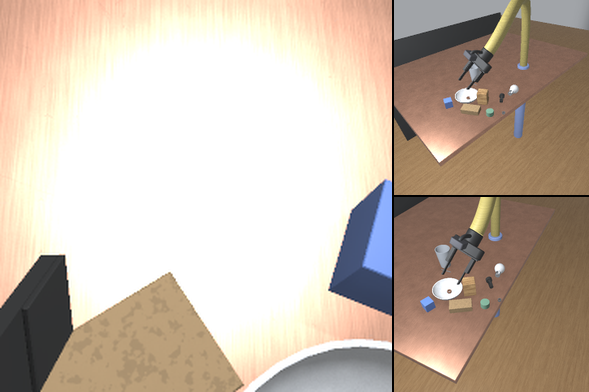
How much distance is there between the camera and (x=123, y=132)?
34.3 centimetres

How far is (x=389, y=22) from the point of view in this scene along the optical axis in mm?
395

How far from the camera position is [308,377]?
29.5 cm

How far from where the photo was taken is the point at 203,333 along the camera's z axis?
28.6 centimetres

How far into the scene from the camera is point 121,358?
0.913ft

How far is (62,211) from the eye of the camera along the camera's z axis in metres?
0.33

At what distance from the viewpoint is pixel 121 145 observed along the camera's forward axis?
13.39 inches
